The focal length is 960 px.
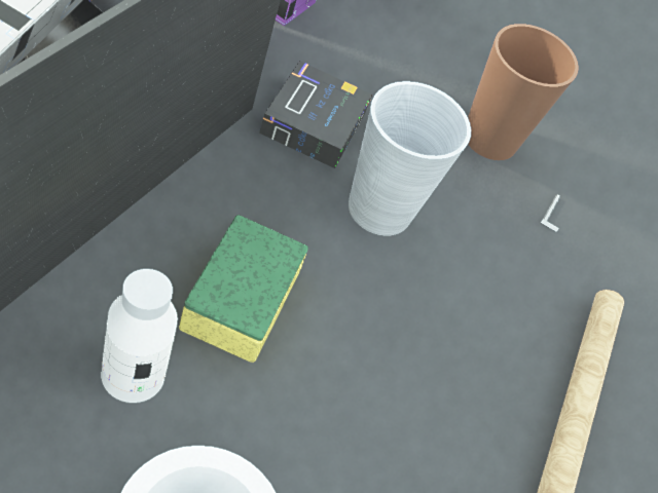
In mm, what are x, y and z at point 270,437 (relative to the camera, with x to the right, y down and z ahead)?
(-41, 135, 678)

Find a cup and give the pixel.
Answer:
[514,95]

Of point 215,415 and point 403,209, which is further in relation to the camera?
point 403,209

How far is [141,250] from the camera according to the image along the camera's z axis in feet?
2.45

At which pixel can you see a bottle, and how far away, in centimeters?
(139, 337), 60.5 centimeters

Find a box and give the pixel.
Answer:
(316, 114)

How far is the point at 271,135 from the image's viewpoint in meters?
0.84

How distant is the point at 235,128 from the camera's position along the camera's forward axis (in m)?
0.85

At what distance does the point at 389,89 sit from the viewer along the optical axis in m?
0.76

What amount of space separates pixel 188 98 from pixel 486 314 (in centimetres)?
29.9

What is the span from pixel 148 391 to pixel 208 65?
24.9 centimetres

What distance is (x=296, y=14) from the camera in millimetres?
952

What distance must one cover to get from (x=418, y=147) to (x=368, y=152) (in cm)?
7.1

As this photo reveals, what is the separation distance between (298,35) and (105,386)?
428mm

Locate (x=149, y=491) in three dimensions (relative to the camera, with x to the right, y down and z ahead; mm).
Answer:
(-110, 150, 588)

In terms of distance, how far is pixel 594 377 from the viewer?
2.452 feet

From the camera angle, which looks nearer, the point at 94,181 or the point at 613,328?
the point at 94,181

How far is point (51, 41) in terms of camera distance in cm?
73.9

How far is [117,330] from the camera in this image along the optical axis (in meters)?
0.61

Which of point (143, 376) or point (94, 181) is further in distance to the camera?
point (94, 181)
